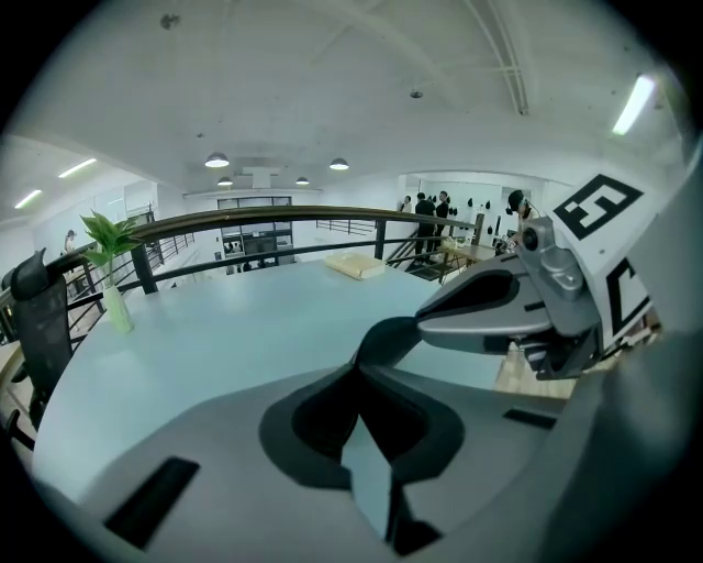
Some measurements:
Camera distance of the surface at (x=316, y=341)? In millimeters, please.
About 298 mm from the camera.

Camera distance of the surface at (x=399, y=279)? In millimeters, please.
About 605 mm from the camera.

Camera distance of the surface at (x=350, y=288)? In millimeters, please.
About 519 mm from the camera.

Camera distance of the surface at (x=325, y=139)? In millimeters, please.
About 3731 mm from the camera.

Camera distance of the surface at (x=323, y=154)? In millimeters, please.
About 4590 mm from the camera.

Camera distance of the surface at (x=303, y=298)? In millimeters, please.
About 443 mm from the camera.

